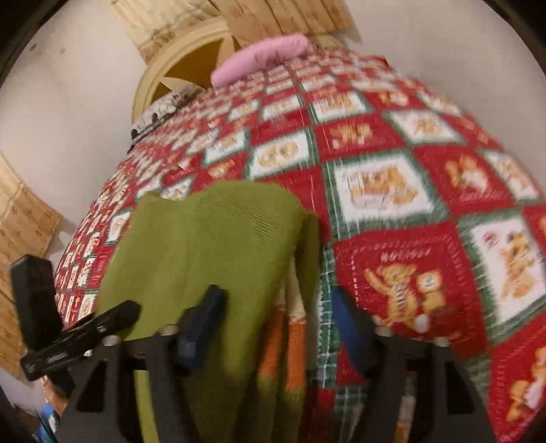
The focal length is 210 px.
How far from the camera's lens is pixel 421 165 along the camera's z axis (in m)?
0.148

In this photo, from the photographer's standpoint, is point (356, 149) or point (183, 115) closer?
point (356, 149)

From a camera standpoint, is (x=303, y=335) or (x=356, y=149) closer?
(x=303, y=335)

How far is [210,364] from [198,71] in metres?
1.717

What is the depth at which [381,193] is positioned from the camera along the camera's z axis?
0.488 feet

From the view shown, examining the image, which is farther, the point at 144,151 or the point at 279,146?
the point at 144,151

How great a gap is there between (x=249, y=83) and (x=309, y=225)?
79.3cm

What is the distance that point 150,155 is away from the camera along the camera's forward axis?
0.608 meters

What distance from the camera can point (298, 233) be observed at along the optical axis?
4.52 inches

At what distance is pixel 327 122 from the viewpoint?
24.3cm

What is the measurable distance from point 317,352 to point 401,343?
55 millimetres

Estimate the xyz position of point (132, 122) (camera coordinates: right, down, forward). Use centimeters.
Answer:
(-129.3, -103.5, 138.7)

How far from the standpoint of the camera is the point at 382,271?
0.116 meters

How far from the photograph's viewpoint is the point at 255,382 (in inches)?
3.26

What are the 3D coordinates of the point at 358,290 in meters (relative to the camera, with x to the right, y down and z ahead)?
(0.050, 0.033, 0.116)

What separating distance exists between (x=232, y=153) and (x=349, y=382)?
1.020ft

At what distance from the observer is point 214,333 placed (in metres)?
0.091

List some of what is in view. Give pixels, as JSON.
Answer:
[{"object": "cream headboard", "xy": [180, 64]}]
